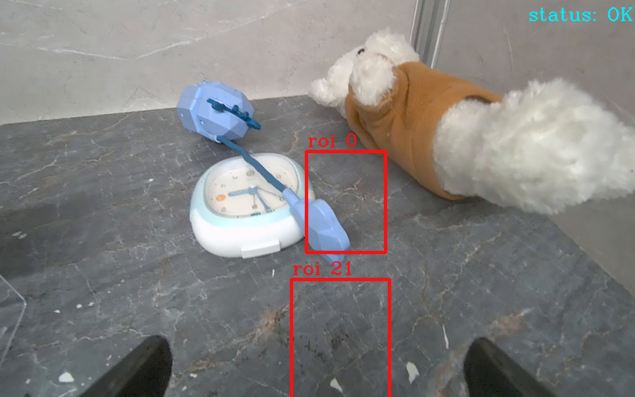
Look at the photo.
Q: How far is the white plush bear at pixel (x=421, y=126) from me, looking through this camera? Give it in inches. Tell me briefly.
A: The white plush bear at pixel (x=421, y=126) sits about 10 inches away.
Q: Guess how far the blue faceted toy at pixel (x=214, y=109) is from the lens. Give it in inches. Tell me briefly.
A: Its depth is about 12 inches.
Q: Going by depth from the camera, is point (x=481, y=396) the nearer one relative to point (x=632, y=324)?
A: Yes.
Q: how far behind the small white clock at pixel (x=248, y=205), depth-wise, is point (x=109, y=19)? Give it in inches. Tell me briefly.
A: 5 inches, approximately.
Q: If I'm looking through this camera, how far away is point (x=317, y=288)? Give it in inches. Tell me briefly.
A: It's about 9 inches away.
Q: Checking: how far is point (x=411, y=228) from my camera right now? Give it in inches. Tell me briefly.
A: 11 inches or so.
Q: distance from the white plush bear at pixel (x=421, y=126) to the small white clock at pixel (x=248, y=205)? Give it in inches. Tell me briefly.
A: About 6 inches.
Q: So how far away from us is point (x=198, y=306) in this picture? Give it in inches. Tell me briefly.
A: About 9 inches.
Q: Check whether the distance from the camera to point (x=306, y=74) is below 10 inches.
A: No.
